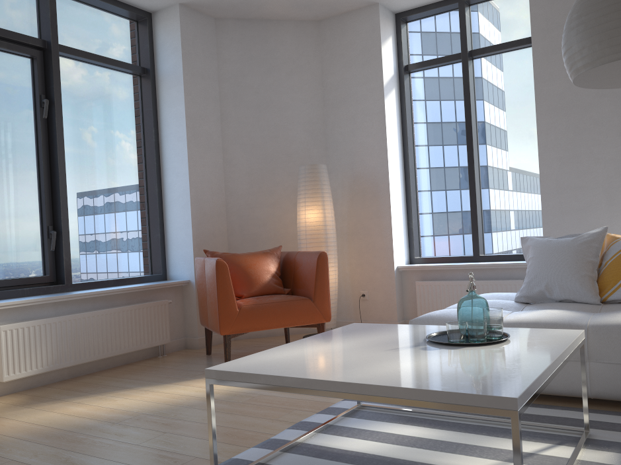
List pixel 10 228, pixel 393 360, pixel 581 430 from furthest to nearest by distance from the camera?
pixel 10 228
pixel 581 430
pixel 393 360

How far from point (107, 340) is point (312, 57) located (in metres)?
3.19

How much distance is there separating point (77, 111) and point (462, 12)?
11.2 ft

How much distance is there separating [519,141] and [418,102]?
1.05 meters

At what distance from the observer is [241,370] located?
2019 mm

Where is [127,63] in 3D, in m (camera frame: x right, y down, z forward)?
(-1.58, -1.46, 5.12)

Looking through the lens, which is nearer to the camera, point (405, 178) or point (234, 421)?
point (234, 421)

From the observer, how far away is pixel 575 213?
14.6ft

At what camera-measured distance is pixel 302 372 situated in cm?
193

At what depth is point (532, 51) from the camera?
15.1 ft

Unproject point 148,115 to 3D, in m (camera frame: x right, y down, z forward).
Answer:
(-1.44, -1.05, 5.27)

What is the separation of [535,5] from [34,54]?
385 centimetres

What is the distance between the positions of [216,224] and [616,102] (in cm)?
339

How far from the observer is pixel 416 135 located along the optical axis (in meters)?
5.65

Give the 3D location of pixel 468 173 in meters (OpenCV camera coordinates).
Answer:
(1.42, -0.53, 5.25)

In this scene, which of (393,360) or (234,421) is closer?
(393,360)

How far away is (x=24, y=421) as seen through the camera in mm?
3158

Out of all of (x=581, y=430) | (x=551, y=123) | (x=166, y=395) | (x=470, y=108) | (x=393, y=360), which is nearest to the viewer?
(x=393, y=360)

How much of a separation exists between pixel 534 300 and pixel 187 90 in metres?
3.35

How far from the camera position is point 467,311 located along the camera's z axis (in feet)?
7.78

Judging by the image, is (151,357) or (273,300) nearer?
(273,300)

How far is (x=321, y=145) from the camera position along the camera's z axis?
5.66 m

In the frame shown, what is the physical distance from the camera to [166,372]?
418 cm
